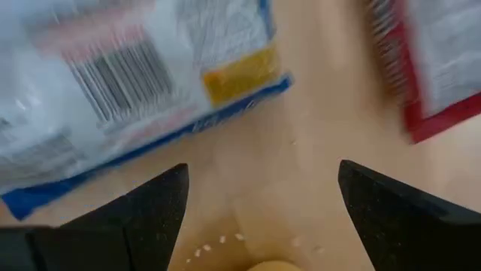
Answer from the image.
Tell me how the hand must move, in its own frame, to be at the blue packet seen at 128,83. (in cm) Number only. Count left and up and forward as positive.
5.2, 4.1, -0.3
